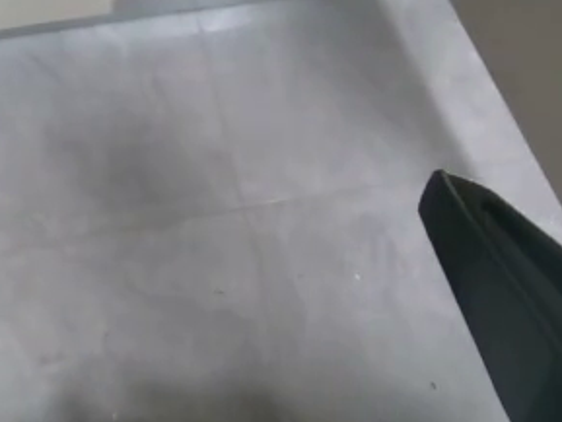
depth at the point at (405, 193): 0.83 m
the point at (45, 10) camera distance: 0.64 m
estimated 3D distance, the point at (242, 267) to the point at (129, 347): 0.16 m
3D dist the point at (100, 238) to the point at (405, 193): 0.39 m
